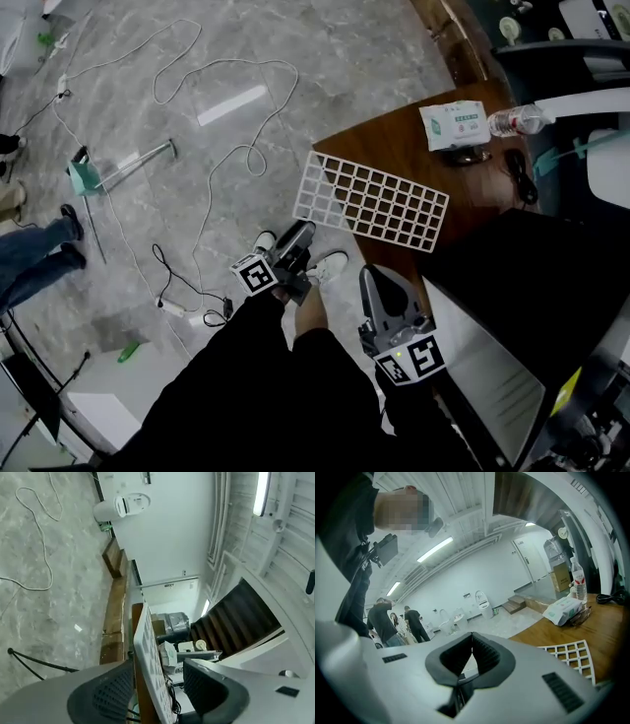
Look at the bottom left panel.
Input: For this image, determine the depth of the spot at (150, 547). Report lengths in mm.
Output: ~2755 millimetres.
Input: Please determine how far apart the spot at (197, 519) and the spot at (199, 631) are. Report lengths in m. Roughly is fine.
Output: ~2.98 metres.
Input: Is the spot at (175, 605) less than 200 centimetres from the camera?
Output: No.
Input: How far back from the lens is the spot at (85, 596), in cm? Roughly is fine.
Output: ~114 centimetres.
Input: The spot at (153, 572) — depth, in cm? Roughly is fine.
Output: ~333 centimetres.
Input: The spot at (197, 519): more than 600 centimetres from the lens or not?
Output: No.
